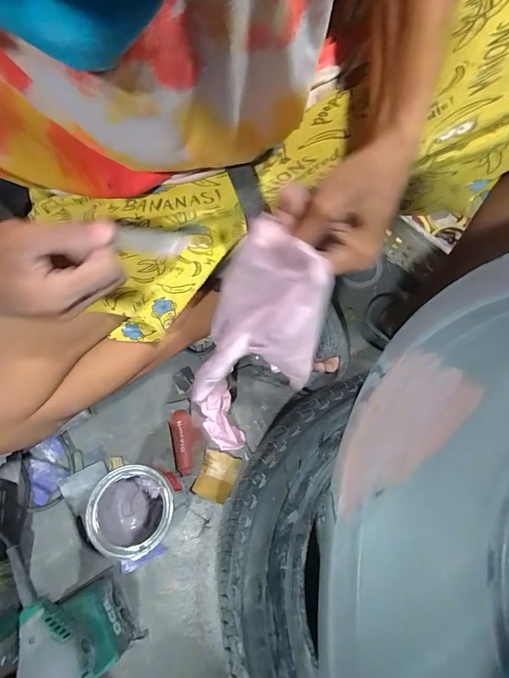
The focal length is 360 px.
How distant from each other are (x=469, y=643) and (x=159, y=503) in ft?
1.376

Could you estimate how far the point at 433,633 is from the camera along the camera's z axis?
0.404 meters

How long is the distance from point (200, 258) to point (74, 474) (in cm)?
40.5

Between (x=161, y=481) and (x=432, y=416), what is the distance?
0.336 meters

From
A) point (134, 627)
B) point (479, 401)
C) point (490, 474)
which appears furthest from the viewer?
point (134, 627)

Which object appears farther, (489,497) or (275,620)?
(489,497)

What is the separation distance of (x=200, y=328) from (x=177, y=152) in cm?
26.2

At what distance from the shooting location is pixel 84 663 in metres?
0.400

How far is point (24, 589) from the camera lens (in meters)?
0.421

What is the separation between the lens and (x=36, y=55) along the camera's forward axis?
18.0cm

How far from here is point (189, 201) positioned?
362 millimetres

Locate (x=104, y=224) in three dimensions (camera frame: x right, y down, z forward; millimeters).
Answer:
(-116, -88, 276)

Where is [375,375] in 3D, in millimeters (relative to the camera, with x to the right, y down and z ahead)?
(135, 40, 396)

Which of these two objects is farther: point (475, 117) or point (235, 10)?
point (475, 117)

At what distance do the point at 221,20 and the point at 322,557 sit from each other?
51.2 centimetres

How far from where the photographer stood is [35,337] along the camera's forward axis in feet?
1.264

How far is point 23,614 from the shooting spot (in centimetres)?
40.6

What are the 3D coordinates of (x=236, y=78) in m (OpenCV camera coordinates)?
(-0.011, -0.154, 0.211)

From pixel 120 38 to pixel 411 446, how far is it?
1.466 feet

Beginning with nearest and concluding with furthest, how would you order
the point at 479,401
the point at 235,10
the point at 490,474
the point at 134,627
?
the point at 235,10
the point at 479,401
the point at 490,474
the point at 134,627

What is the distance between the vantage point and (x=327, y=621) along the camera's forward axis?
0.408m

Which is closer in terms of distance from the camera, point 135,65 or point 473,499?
point 135,65

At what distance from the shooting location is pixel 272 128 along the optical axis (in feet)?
0.858
